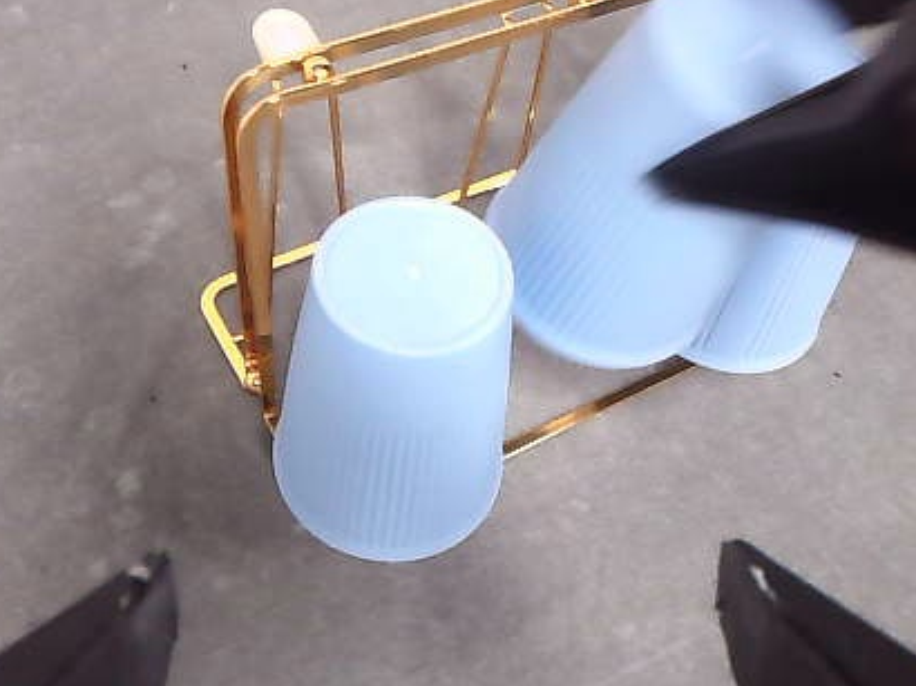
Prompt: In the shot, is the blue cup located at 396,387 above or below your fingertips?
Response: above

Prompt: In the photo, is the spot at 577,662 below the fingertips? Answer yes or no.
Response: yes

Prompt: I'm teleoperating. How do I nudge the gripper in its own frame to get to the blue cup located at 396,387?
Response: left: 0.6 in, down: 1.6 in and forward: 5.9 in

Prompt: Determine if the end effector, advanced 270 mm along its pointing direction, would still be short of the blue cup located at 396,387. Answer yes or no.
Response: no

